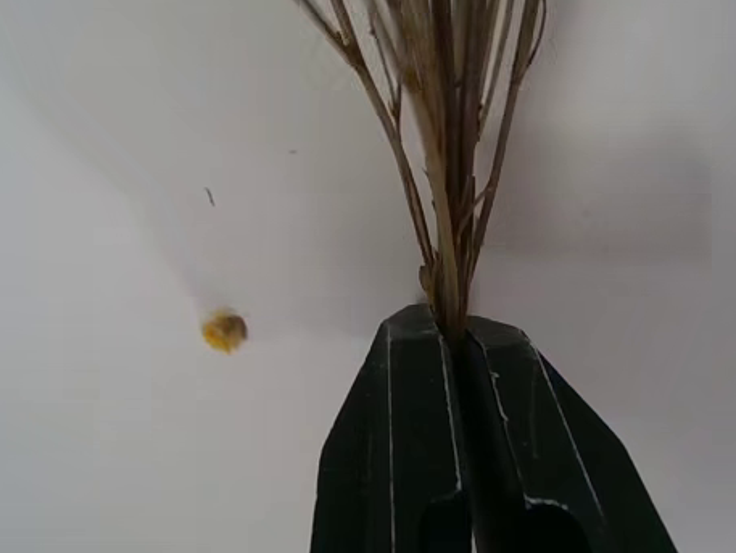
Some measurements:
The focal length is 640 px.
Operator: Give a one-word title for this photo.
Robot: Stems
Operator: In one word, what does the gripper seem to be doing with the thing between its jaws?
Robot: Holding
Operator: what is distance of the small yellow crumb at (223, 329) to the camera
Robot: About 117 mm
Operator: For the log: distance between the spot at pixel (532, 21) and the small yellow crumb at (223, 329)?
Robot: About 74 mm
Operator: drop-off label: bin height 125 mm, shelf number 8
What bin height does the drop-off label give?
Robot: 125 mm
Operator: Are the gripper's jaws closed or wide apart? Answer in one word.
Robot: Closed
